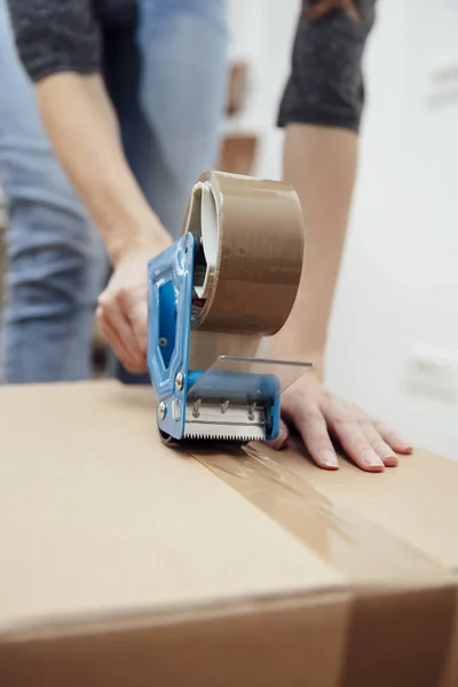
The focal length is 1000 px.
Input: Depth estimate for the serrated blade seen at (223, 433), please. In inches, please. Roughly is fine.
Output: The camera is 25 in from the serrated blade seen at (223, 433).
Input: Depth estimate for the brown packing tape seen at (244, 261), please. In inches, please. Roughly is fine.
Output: The camera is 23 in from the brown packing tape seen at (244, 261).
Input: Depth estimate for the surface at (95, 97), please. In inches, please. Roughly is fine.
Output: The camera is 35 in from the surface at (95, 97).
